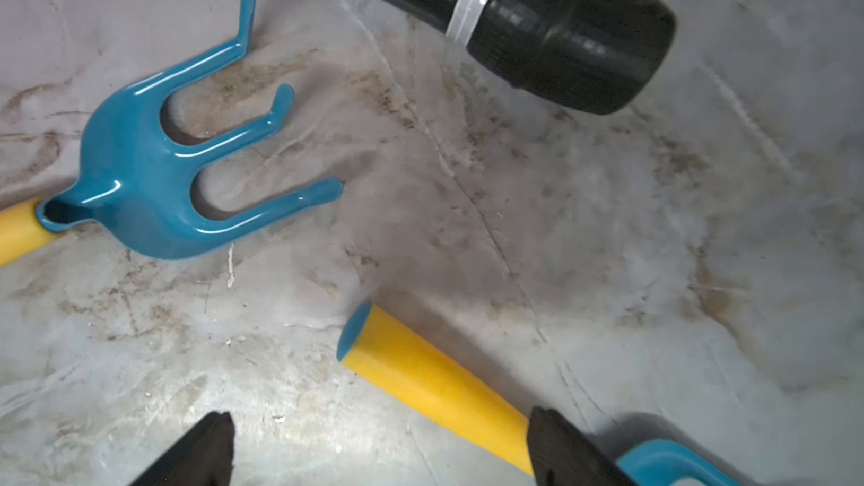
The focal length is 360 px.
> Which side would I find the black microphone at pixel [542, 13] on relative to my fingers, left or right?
Right.
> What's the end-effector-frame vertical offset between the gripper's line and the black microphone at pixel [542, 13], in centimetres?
9.4 cm up.
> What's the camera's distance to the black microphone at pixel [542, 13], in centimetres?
11.6 cm.
